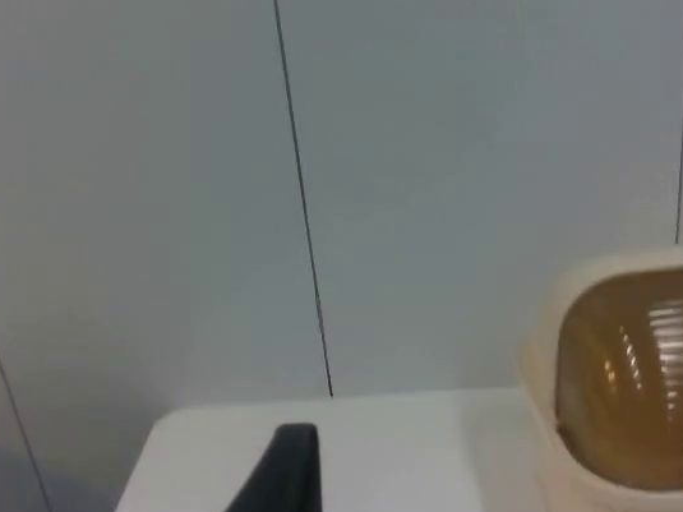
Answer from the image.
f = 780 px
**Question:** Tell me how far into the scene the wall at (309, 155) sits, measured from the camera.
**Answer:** 32.0in

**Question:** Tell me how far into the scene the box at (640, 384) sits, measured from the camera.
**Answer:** 24.4in

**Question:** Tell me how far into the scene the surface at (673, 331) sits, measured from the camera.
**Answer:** 24.4in

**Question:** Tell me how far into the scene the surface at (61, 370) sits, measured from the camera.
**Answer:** 37.2in

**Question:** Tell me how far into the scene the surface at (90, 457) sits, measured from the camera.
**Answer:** 39.5in

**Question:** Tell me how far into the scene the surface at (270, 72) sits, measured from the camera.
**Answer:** 30.5in

